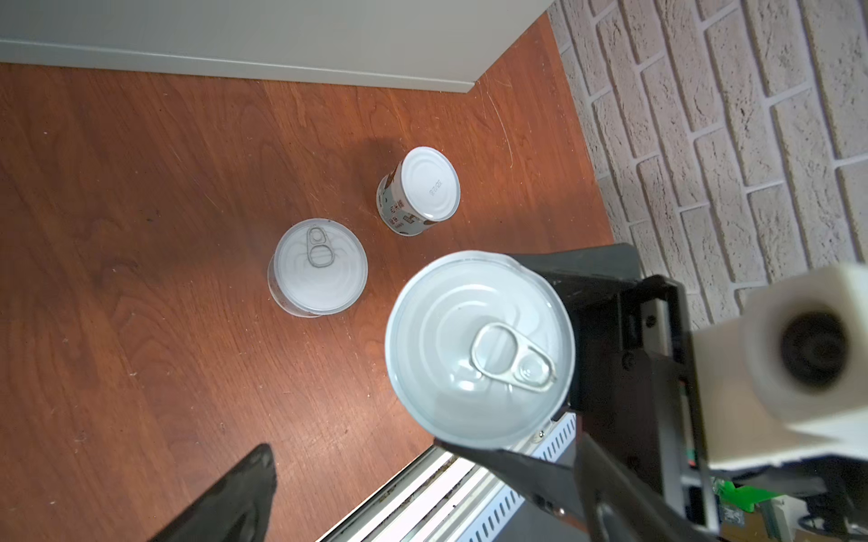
Any idea how wide the pink-labelled can is? Answer: 9.5 cm
What's the depth to the pink-labelled can? Answer: 31.5 cm
